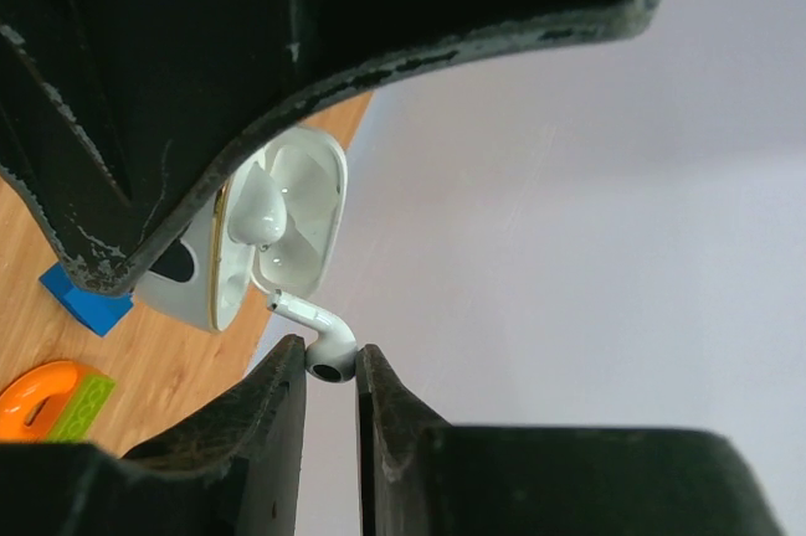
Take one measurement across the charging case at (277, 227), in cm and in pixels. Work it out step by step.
Physical span ≈ 5.4 cm
Edges: (191, 324), (344, 154)
Apparent span = √((344 - 191)² + (324 - 154)²) = 229 px
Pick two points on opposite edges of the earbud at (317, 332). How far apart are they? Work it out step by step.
Physical span ≈ 2.5 cm
Edges: (295, 297), (347, 380)
Apparent span = √((347 - 295)² + (380 - 297)²) = 98 px
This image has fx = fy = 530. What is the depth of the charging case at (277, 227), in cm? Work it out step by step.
Distance = focal length · physical span / apparent span = 530 · 5.4 / 229 = 12.5 cm
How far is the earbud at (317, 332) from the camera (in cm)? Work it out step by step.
Distance = focal length · physical span / apparent span = 530 · 2.5 / 98 = 13.5 cm
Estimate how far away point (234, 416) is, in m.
0.090
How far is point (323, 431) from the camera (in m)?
0.737
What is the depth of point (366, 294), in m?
0.729
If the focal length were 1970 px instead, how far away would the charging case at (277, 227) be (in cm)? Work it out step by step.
Distance = focal length · physical span / apparent span = 1970 · 5.4 / 229 = 46.5 cm
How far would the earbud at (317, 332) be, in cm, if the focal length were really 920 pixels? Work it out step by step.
Distance = focal length · physical span / apparent span = 920 · 2.5 / 98 = 23.5 cm
